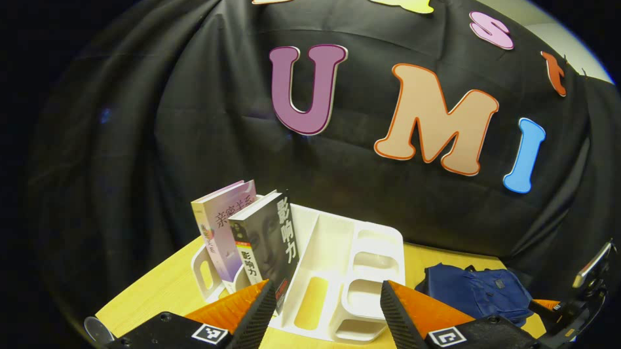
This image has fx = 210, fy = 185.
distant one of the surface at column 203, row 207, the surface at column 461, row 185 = surface at column 461, row 185
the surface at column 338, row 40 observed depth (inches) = 18.2
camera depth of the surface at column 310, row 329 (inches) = 11.4
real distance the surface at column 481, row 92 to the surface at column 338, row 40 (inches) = 16.6
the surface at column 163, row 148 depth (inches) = 22.2
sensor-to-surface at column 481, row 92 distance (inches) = 15.6
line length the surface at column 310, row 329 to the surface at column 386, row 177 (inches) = 18.9
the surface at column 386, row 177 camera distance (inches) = 22.5
